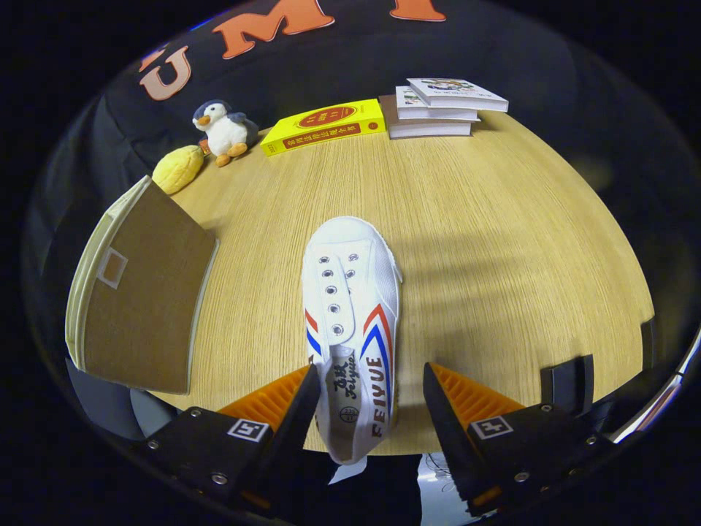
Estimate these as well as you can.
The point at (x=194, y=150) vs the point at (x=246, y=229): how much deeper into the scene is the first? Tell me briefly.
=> Depth difference is 17.4 cm.
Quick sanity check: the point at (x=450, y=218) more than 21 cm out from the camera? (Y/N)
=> Y.
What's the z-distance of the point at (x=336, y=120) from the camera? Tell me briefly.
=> 41.8 cm, roughly.
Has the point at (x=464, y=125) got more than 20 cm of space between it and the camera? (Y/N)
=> Y.
